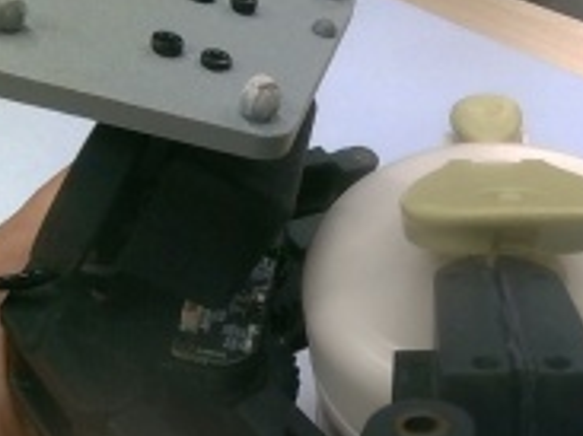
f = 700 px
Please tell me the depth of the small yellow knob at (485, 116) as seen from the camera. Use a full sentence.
From the lens, the small yellow knob at (485, 116) is about 169mm away.
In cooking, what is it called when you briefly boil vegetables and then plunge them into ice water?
Blanching
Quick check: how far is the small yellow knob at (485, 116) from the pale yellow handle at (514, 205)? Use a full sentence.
A straight line from the small yellow knob at (485, 116) to the pale yellow handle at (514, 205) would be 81mm long.
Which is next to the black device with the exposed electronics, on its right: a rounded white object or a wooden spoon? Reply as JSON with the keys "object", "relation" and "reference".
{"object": "rounded white object", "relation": "next to", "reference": "black device"}
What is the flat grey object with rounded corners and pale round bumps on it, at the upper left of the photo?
It is a flat grey plate with small pale balls and dark ring-shaped fittings on it.
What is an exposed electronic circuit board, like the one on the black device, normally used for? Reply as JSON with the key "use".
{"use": "holding and connecting electronic components"}
